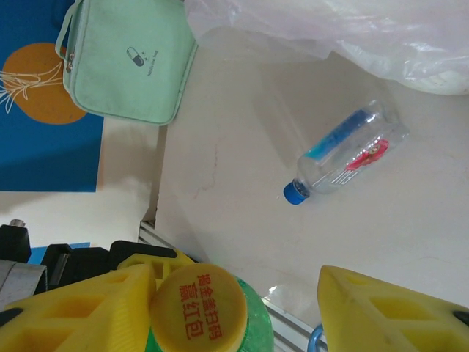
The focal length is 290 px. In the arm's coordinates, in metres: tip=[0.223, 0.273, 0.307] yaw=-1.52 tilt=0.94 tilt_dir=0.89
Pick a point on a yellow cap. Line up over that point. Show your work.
Yellow cap: at (199, 304)
Where the gripper would land: (237, 279)
Gap right in the picture ≈ -0.003 m
Gap up in the picture ≈ -0.006 m
Picture right, in the arm's axes = (cos(yaw), sin(yaw)) = (cos(-1.52), sin(-1.52)) = (0.051, -0.999)
Picture up, in the arm's axes = (-sin(yaw), cos(yaw)) = (0.999, 0.051)
Move = gap right · picture right + gap up · picture up = -0.003 · (0.051, -0.999) + (-0.006) · (0.999, 0.051) = (-0.006, 0.003) m
New position = tip + move = (0.223, 0.273) + (-0.006, 0.003) = (0.217, 0.276) m
Distance to move = √((-0.006)² + 0.003²) = 0.007 m
Already lined up (within 0.02 m)? 0.007 < 0.02, so yes
